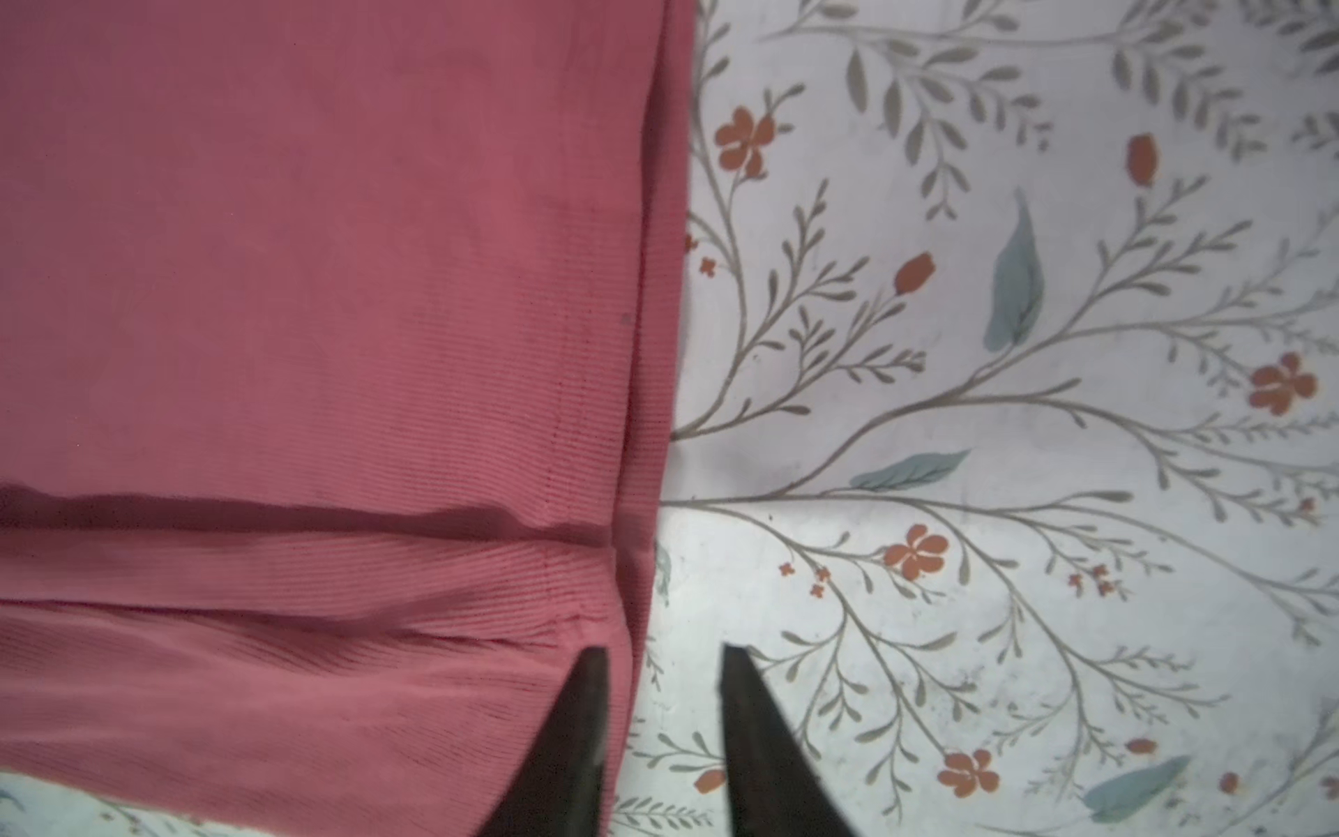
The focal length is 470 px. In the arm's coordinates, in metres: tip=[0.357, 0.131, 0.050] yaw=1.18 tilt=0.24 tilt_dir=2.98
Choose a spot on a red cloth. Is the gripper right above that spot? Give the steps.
Red cloth: pixel (341, 213)
Where the gripper would land: (667, 568)
Offset right in the image ≈ -0.076 m
Offset up in the image ≈ 0.087 m
Image right, in the arm's axes = (cos(yaw), sin(yaw)) = (cos(1.18), sin(1.18)) = (0.381, 0.925)
Image up, in the arm's axes = (-sin(yaw), cos(yaw)) = (-0.925, 0.381)
Move = offset right × image right + offset up × image up = -0.076 × (0.381, 0.925) + 0.087 × (-0.925, 0.381) = (-0.109, -0.037) m
New position = tip + move = (0.357, 0.131) + (-0.109, -0.037) = (0.248, 0.094) m
Distance to move = √((-0.109)² + (-0.037)²) = 0.115 m
Lined up (within 0.02 m)? 0.115 ≥ 0.02, so no
